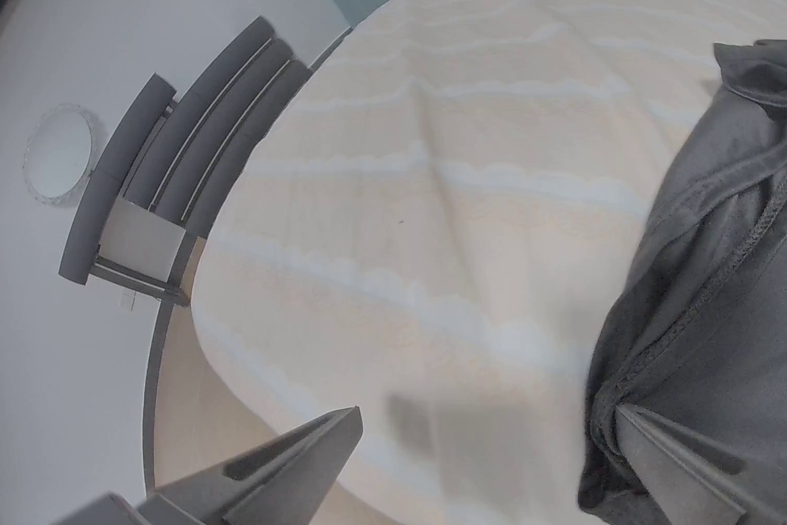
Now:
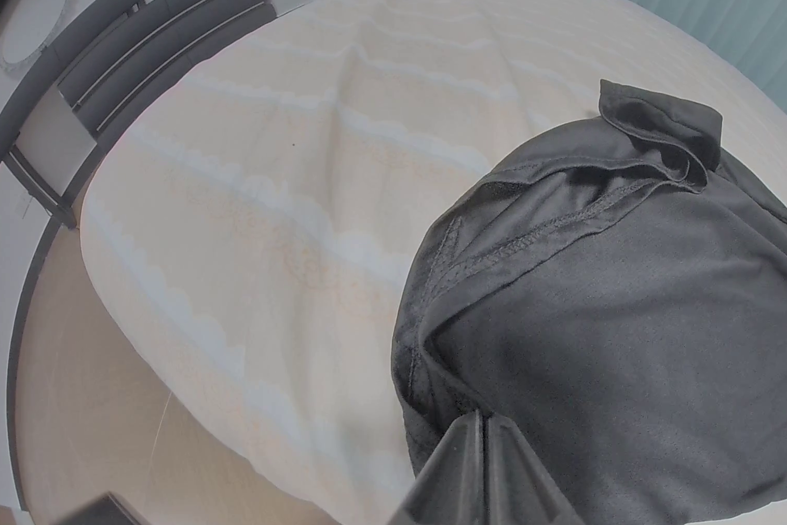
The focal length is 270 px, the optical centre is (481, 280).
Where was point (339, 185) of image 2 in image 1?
[478, 266]
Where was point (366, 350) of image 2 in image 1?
[565, 453]
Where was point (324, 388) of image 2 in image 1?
[529, 494]
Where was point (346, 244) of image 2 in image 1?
[513, 340]
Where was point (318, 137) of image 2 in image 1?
[428, 209]
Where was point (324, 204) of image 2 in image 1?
[470, 295]
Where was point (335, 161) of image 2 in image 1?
[461, 235]
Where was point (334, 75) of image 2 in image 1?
[407, 122]
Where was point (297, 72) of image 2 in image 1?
[364, 130]
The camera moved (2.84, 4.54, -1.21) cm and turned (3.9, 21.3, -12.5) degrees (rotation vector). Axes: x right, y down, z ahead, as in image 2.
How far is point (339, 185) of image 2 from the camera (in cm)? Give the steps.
In image 1: (478, 266)
Lens distortion: too large to triangulate
Depth: about 12.4 cm
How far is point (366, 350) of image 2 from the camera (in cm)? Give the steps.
In image 1: (565, 453)
Lens distortion: too large to triangulate
Depth: about 9.9 cm
